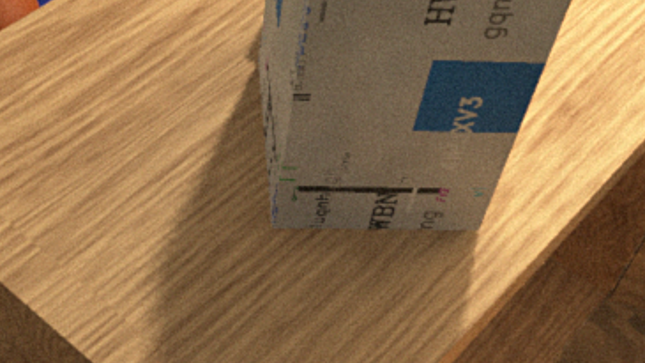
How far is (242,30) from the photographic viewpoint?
40.5 cm

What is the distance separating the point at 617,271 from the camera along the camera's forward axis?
25.17 inches

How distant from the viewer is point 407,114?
0.310 m

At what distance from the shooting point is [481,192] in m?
0.341

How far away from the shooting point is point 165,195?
34.8cm
